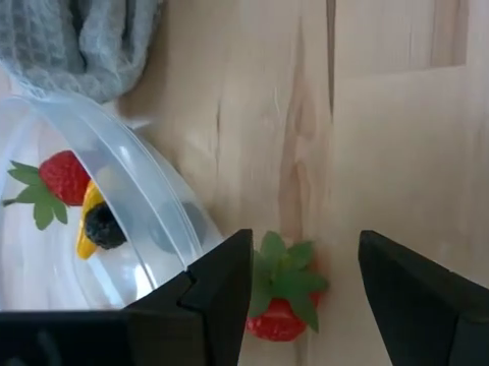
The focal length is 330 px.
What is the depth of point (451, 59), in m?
0.122
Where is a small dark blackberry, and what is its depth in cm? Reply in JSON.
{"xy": [103, 230], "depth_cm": 17.5}
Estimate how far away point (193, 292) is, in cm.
6.5
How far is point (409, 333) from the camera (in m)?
0.074
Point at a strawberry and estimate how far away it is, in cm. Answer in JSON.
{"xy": [277, 320], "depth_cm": 13.1}
